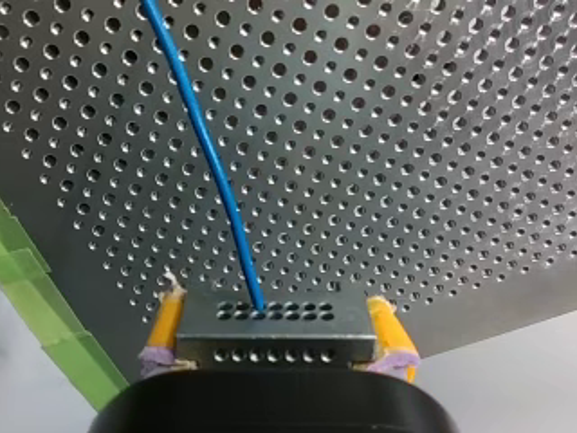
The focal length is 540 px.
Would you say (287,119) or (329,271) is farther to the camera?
(329,271)

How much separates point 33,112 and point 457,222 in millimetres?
306

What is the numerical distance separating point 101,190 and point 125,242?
1.80 inches

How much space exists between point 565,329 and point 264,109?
346mm

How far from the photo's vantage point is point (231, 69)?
335 mm

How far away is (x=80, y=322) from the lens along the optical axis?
1.409ft

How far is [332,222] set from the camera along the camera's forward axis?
1.339ft

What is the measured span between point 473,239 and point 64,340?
0.34 meters

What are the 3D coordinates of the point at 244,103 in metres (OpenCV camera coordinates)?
(-0.028, -0.072, 0.350)

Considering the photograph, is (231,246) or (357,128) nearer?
(357,128)

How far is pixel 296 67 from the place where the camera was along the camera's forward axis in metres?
0.34

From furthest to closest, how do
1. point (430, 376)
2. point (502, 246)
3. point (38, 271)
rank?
point (430, 376), point (502, 246), point (38, 271)

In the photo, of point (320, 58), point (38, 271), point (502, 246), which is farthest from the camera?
point (502, 246)

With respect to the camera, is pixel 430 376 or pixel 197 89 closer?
pixel 197 89

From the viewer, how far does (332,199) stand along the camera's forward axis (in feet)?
1.29

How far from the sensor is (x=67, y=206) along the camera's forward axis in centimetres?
37.2

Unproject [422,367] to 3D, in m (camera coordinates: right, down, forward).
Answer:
(0.124, 0.140, 0.506)

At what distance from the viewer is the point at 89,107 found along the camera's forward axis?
34.1cm

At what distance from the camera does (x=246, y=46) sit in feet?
1.08

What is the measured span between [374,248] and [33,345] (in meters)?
0.29

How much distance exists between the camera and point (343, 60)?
0.34m

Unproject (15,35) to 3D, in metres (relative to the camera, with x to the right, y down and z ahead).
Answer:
(-0.156, -0.104, 0.310)

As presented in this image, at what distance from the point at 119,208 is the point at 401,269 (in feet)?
0.73
